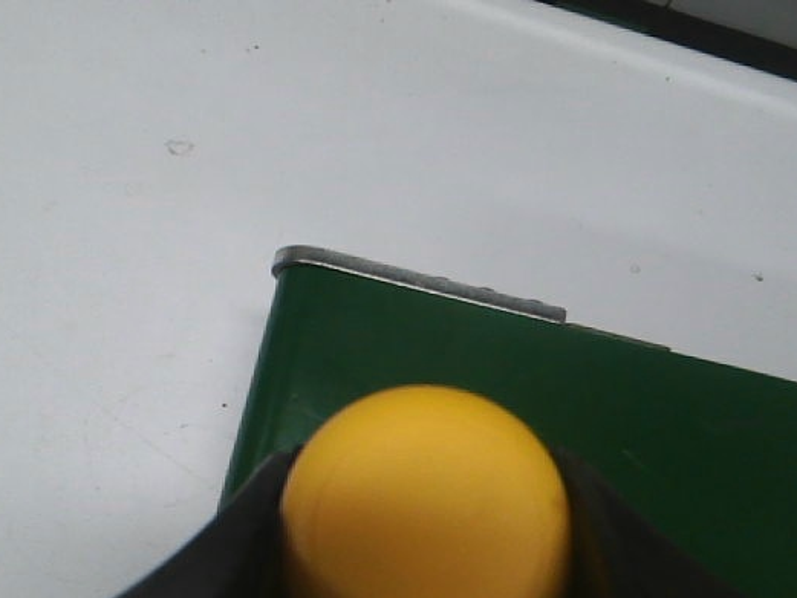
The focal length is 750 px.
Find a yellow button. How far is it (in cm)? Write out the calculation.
Position in the image: (426, 500)
Edge pixels: (286, 546), (568, 546)
Apparent span = 568 - 286 = 282 px
Actual span: about 3.8 cm
Depth = focal length * actual span / apparent span = 750 * 3.8 / 282 = 10.1 cm
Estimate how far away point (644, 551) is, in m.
0.090
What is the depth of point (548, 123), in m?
0.317
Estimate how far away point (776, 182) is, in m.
0.333
